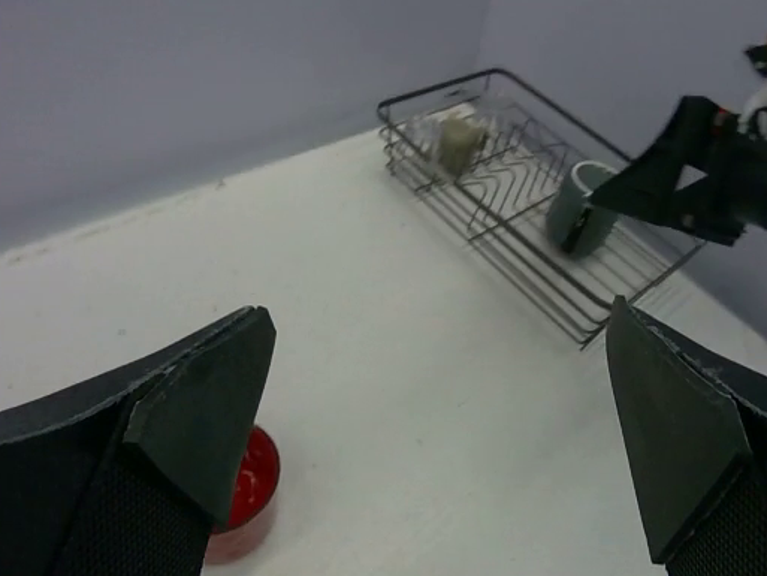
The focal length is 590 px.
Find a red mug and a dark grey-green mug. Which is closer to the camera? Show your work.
Red mug: at (235, 540), depth ≈ 42.5 cm
Dark grey-green mug: at (577, 226), depth ≈ 73.7 cm
Compare the depths: 42.5 < 73.7
Answer: red mug
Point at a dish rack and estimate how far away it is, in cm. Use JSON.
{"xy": [524, 132], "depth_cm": 97.4}
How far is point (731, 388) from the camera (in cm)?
9.6
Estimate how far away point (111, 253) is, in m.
0.634
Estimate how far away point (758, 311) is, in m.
0.820
